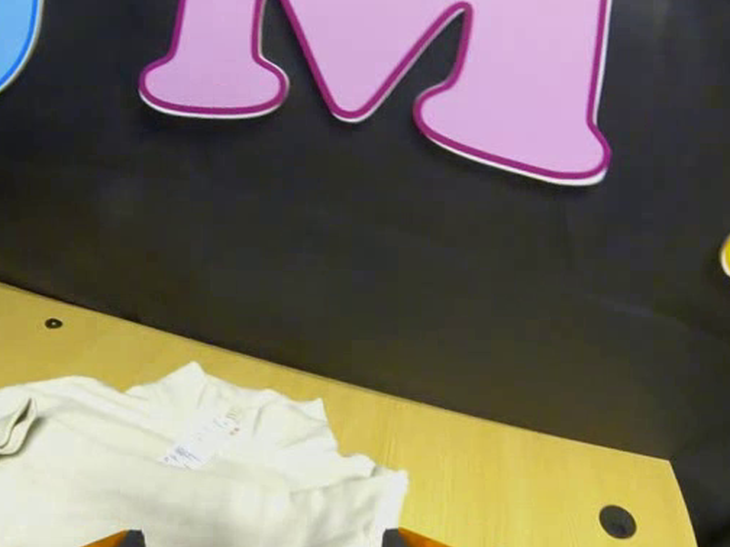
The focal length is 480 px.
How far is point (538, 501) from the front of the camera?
0.409 m

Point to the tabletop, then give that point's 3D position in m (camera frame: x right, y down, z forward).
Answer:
(616, 520), at (0.301, 0.284, 0.395)

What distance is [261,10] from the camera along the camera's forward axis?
0.287 m

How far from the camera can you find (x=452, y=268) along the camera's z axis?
40.7cm

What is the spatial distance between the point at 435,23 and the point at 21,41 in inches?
14.16

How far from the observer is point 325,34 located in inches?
11.67

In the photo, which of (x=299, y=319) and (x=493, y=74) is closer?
(x=493, y=74)

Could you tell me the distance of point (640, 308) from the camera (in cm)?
39.6

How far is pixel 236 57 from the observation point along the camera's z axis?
309 millimetres

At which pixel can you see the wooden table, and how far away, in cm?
(520, 488), 42.6 cm

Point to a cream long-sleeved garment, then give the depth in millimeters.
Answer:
(144,517), 286 millimeters

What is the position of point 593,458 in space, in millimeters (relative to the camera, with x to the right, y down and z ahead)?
(300, 241, 492)

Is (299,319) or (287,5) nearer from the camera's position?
(287,5)

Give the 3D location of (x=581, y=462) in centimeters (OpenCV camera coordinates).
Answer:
(27.8, 24.1, 48.1)

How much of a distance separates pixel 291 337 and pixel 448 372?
7.06 inches

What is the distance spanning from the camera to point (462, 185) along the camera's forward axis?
0.358m

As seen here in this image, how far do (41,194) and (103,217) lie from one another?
0.286 feet

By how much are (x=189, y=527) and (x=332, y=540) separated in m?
0.115

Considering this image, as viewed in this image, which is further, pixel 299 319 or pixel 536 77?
pixel 299 319

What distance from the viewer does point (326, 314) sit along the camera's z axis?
0.472 meters
